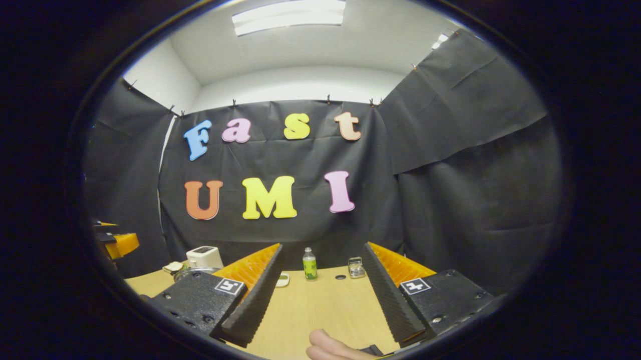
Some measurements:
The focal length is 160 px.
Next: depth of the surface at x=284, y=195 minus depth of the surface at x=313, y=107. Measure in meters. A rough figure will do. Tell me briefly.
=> That's about -0.22 m.
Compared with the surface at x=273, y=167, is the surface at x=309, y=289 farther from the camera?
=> nope
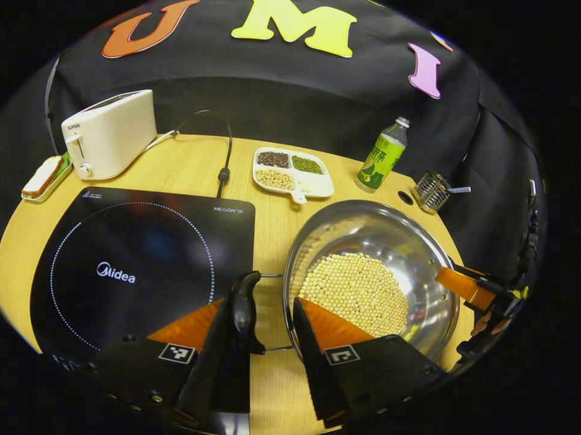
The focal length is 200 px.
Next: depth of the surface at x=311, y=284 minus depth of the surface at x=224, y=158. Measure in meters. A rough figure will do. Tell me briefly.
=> That's about -0.16 m.
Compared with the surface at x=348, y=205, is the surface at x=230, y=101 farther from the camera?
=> yep
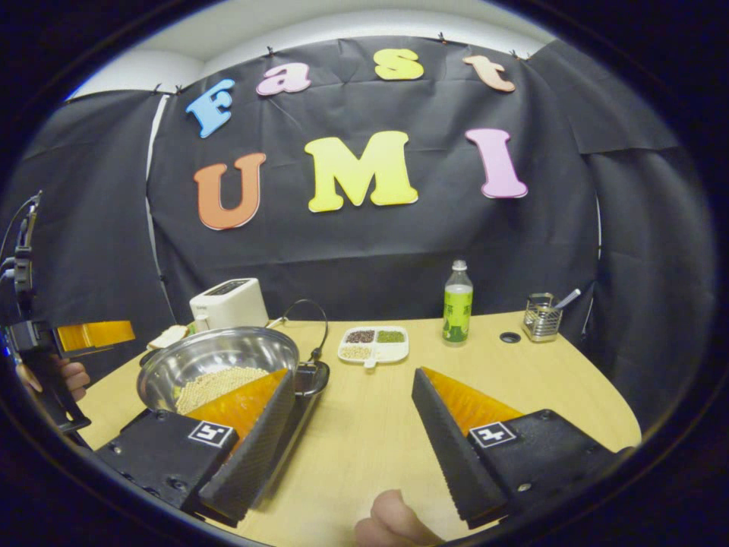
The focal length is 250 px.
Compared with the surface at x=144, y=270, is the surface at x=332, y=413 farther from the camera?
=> nope
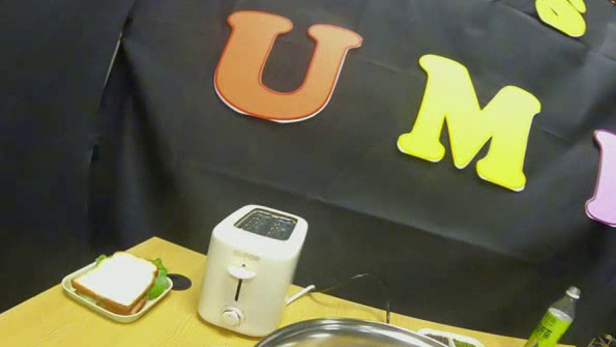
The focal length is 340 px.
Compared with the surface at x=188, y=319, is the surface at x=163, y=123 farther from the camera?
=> yep
